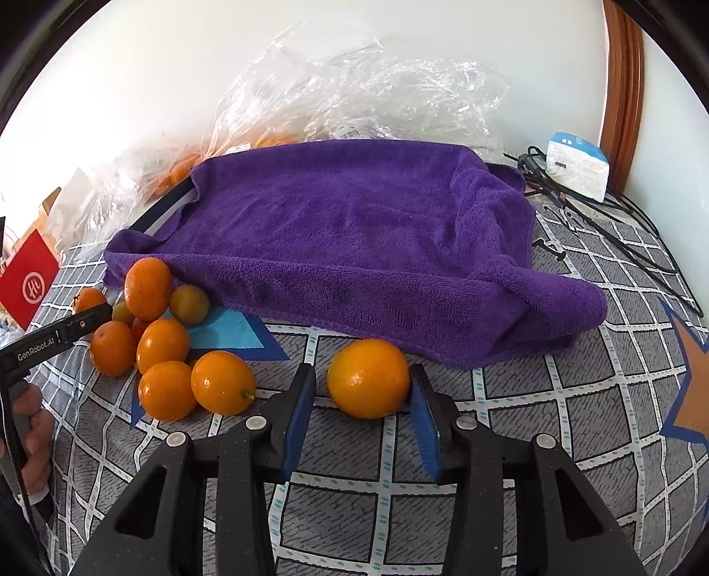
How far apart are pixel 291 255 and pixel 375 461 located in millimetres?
140

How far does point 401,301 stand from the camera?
119mm

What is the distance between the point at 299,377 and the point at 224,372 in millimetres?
37

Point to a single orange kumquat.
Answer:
[368, 378]

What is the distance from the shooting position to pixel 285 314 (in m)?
0.148

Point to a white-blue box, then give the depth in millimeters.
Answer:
(576, 164), 222 millimeters

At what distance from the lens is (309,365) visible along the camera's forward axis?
4.44 inches

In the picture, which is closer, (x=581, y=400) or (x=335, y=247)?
(x=581, y=400)

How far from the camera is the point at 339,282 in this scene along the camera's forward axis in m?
0.124

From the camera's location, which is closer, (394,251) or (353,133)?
(394,251)

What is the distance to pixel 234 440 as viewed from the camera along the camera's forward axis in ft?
0.211

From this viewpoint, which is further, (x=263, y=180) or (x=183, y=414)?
(x=263, y=180)

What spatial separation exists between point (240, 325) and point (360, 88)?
34.2 cm

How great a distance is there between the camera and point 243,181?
288 millimetres

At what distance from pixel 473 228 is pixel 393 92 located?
261mm

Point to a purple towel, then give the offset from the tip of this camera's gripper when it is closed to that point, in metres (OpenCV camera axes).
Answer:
(355, 239), offset (-0.004, -0.080, 0.057)

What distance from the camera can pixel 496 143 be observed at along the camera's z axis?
0.929ft

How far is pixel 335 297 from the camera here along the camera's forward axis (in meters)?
0.129

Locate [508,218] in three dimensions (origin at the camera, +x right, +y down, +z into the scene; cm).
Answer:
(9.7, -5.4, 15.3)

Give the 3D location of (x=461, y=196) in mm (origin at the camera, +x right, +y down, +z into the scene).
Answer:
(82, -86, 200)
